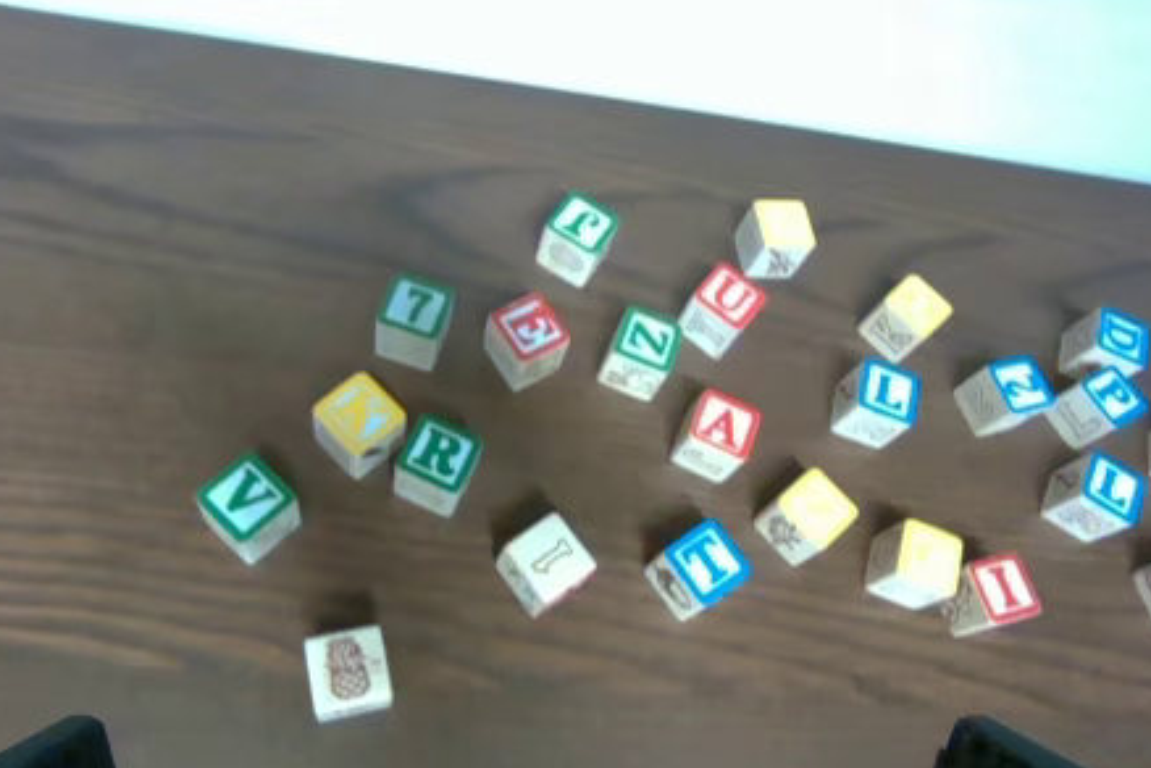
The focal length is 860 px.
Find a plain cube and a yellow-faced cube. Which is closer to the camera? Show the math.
Plain cube: pixel (350, 690), depth: about 32.9 cm
Yellow-faced cube: pixel (358, 414), depth: about 37.4 cm
Comparison: 32.9 < 37.4
Closer to the camera: plain cube
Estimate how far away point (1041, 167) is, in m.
0.558
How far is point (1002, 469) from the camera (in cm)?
45.9
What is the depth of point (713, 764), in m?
0.373
